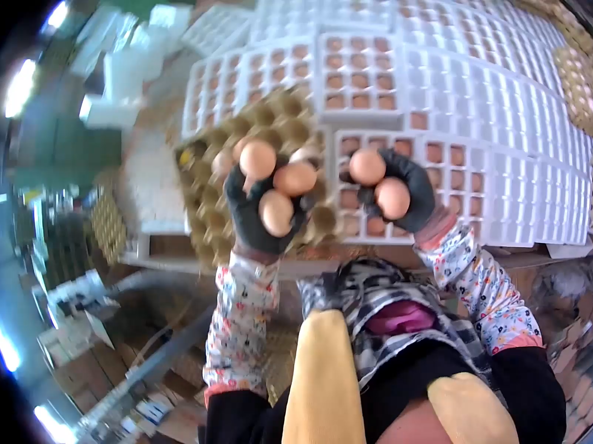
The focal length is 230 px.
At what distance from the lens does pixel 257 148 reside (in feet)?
0.74

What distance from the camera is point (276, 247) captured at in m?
0.28

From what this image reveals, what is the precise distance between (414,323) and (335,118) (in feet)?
1.38

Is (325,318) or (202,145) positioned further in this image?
(202,145)

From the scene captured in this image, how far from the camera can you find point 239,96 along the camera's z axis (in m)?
0.48

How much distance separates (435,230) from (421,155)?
0.25m

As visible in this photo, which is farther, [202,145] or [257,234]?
[202,145]

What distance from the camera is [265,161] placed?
0.777 ft

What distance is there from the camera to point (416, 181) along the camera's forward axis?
0.23m

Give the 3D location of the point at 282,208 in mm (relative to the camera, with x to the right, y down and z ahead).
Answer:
(-16, -15, 255)

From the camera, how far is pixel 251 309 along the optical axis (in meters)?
0.28

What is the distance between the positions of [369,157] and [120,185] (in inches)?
37.19

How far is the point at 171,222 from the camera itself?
68.0cm

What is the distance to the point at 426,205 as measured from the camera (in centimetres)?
23.4

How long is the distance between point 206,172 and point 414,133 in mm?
431

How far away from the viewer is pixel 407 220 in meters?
0.26

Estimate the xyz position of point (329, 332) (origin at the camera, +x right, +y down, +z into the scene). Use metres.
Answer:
(0.033, 0.122, 0.227)

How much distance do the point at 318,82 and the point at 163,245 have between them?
0.89 m

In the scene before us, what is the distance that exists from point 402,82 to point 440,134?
0.15m

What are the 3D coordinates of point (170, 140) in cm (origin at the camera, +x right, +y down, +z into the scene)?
(-41.8, -26.2, 62.4)
